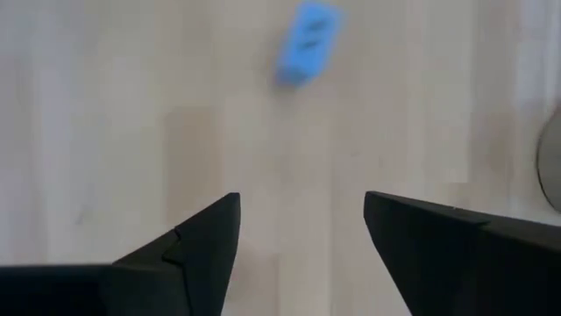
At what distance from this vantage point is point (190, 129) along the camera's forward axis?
0.769 feet

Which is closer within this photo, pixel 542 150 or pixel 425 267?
pixel 425 267

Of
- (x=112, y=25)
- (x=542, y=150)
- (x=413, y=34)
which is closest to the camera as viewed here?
(x=112, y=25)

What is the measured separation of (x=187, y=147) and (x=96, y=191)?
8.0 centimetres

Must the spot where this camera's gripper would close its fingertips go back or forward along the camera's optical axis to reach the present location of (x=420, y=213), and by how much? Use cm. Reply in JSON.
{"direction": "back", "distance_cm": 3.2}

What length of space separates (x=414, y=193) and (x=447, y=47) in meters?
0.139

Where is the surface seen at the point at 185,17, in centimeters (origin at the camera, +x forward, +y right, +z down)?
(22.7, -7.6, -11.2)

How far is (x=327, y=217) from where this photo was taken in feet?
0.843

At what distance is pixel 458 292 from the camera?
6.0cm

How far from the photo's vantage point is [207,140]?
9.33 inches

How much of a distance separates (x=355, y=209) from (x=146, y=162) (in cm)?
18.5

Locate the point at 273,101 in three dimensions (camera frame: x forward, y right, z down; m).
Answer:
(0.242, -0.006, -0.048)

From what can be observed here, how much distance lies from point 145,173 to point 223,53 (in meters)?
0.118

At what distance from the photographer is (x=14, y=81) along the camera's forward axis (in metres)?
0.214

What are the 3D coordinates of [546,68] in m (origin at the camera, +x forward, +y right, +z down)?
(0.278, 0.263, -0.087)

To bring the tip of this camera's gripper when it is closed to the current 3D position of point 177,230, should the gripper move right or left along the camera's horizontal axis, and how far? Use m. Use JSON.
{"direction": "left", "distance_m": 0.037}

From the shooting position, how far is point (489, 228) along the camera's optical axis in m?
0.062

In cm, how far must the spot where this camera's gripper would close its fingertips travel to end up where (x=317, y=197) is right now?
14.8

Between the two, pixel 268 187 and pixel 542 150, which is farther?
pixel 542 150

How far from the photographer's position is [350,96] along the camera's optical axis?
252mm

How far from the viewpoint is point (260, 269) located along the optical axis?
252 millimetres

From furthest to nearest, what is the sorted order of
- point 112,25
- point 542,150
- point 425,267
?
point 542,150 > point 112,25 > point 425,267

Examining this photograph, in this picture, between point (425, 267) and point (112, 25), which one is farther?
point (112, 25)

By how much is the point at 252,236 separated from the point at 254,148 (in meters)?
0.077

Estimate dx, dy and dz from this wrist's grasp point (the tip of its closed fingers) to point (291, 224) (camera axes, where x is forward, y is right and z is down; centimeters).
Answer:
(14.4, 0.0, 4.1)

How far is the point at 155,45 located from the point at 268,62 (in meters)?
0.091

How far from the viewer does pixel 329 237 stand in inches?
10.19
